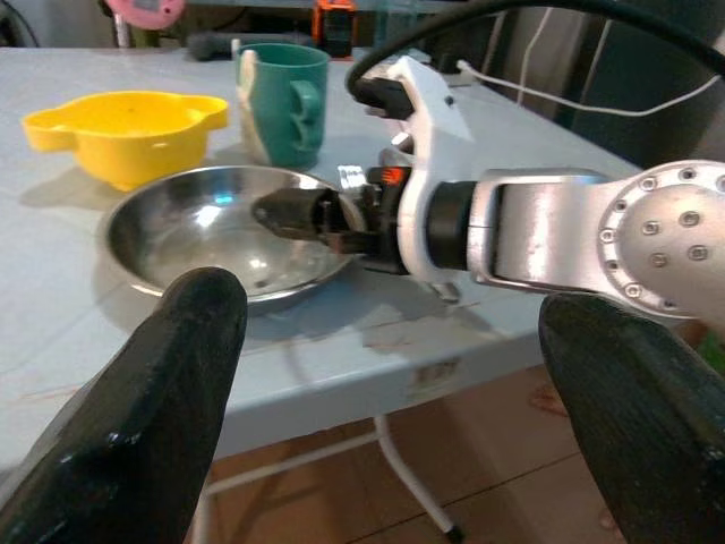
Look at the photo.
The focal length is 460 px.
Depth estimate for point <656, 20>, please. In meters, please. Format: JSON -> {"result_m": 0.176}
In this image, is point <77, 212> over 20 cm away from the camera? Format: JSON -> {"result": true}
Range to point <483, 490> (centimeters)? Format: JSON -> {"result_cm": 93.2}
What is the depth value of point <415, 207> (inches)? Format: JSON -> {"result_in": 8.9}
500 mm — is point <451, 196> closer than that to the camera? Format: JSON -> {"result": true}
